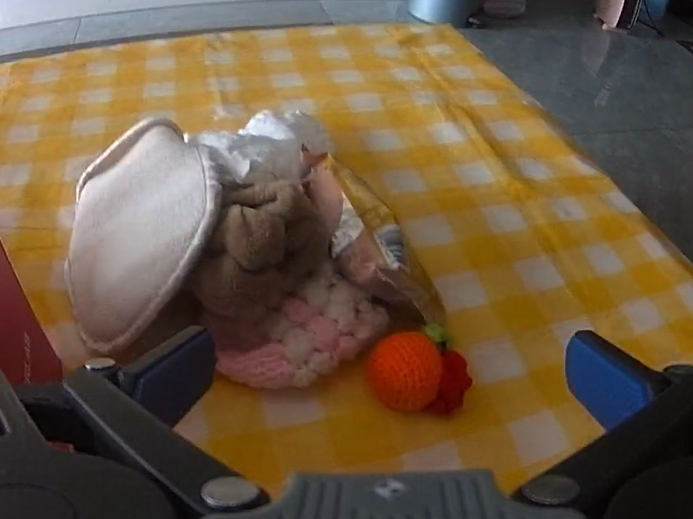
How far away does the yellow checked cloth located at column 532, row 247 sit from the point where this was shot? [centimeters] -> 38.8
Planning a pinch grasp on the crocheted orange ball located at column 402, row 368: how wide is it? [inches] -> 1.5
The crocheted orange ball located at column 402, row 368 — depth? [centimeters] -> 26.2
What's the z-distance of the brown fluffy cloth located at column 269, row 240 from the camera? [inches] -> 9.7
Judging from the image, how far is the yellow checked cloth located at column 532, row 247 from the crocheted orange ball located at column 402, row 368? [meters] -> 0.166
